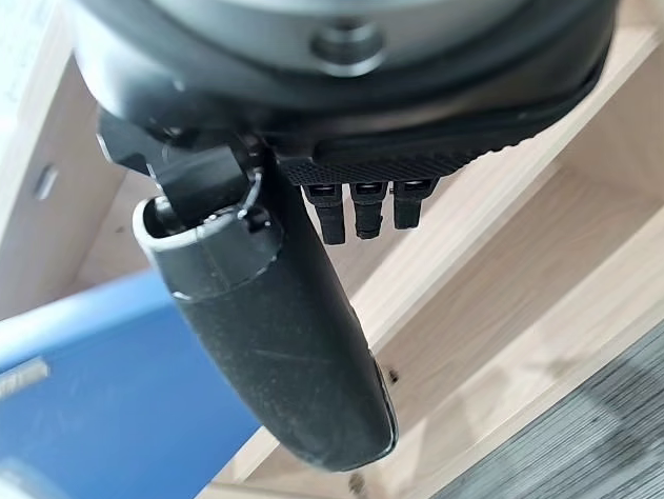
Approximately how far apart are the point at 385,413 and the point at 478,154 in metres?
0.068

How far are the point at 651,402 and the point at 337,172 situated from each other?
25.58 inches

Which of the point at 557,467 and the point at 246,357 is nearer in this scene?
the point at 246,357

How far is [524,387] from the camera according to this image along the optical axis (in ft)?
1.740

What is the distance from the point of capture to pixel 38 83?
0.217 meters

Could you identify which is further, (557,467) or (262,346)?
(557,467)

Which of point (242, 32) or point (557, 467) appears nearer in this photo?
point (242, 32)

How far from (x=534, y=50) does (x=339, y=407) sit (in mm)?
76

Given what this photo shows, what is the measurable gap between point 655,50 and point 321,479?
0.676 metres

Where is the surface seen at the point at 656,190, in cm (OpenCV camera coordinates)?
(45.8, -8.4, 45.5)

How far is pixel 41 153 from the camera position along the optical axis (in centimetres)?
25.0

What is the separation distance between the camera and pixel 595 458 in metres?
0.479

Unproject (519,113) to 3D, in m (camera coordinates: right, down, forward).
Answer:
(0.031, -0.023, 0.055)

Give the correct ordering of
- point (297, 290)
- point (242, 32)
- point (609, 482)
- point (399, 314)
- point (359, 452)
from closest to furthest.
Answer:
point (242, 32), point (297, 290), point (359, 452), point (399, 314), point (609, 482)

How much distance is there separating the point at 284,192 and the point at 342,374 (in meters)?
0.043

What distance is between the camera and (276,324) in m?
0.064

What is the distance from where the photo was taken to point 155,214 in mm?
61

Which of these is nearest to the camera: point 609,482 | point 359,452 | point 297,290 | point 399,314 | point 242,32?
point 242,32

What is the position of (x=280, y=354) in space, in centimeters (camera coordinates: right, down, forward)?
(-1.1, 2.2, 6.7)

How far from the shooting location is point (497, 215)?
0.315m

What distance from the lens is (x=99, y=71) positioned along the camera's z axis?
0.048 metres

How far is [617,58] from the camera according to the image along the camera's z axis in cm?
27.9
